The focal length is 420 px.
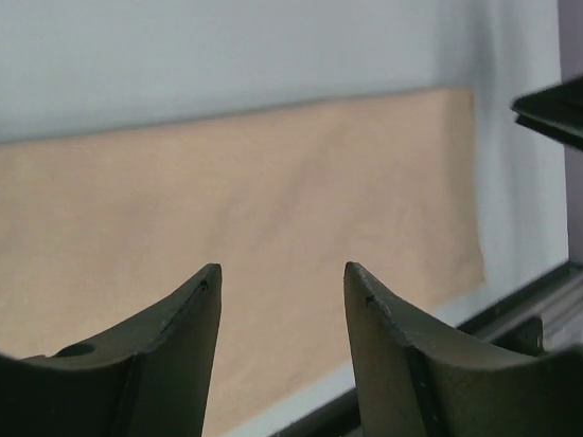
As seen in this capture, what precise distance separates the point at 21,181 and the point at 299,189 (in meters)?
0.20

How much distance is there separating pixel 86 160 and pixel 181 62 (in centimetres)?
9.7

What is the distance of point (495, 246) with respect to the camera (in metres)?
0.56

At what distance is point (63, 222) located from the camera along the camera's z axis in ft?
0.84

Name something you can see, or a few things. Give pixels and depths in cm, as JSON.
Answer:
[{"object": "cloth", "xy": [221, 210], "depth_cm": 31.7}]

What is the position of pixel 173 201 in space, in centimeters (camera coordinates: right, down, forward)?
(-8.5, -1.2, 29.6)

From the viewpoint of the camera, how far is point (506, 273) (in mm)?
575

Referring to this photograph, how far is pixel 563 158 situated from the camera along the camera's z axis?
0.66 m

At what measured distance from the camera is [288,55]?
34.9 centimetres

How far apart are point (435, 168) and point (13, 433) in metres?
0.48

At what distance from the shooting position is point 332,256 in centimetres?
38.5

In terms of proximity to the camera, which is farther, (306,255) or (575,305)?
(575,305)

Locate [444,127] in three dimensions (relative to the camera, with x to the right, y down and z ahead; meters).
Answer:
(0.176, -0.105, 0.479)

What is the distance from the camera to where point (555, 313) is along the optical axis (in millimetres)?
665

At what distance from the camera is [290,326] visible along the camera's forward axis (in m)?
0.36

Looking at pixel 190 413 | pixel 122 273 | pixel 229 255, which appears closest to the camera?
pixel 190 413

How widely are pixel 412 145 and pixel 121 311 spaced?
0.33 meters

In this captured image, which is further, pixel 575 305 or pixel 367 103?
pixel 575 305
